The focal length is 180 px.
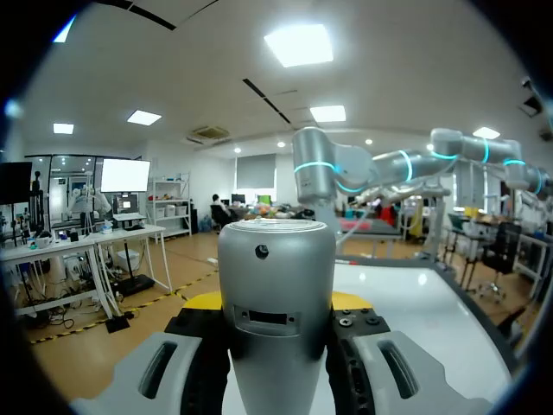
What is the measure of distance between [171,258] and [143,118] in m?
2.69

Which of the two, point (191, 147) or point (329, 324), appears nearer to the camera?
point (329, 324)

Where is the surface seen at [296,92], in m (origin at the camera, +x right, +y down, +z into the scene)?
(0.240, -1.836, 2.311)

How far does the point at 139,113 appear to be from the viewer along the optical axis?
7.118ft

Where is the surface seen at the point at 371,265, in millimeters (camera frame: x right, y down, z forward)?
(384, 218, 683)

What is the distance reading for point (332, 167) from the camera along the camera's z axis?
41.0 centimetres

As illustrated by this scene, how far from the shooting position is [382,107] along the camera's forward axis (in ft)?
7.97

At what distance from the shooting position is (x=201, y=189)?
5.08 metres

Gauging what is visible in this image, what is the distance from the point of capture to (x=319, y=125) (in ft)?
11.82

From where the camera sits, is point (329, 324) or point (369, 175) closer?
point (329, 324)

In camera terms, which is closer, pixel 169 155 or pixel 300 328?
pixel 300 328

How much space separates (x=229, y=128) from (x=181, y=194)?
7.621 feet

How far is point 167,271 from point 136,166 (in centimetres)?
120.5

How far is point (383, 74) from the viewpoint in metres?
1.55

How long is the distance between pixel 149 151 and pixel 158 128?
90.5cm

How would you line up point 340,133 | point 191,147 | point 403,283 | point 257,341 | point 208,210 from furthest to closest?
point 208,210
point 191,147
point 340,133
point 403,283
point 257,341

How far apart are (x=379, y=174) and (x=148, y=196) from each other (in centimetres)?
479.6

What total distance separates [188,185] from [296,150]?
190.01 inches

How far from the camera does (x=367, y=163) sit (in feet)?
1.31

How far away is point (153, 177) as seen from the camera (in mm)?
3474

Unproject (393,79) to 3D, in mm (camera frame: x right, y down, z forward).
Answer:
(1485, -1779, 1568)

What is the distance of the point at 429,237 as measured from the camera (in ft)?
5.71

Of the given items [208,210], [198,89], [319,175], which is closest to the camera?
[319,175]
